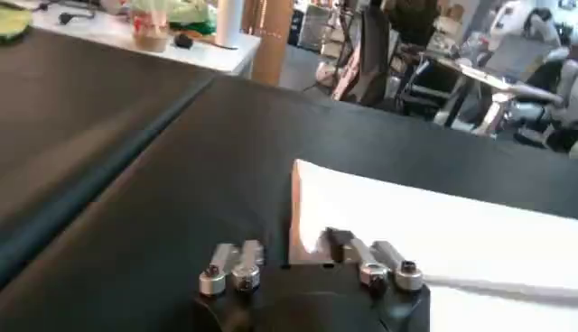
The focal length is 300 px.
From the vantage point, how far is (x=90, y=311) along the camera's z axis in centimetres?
15.1
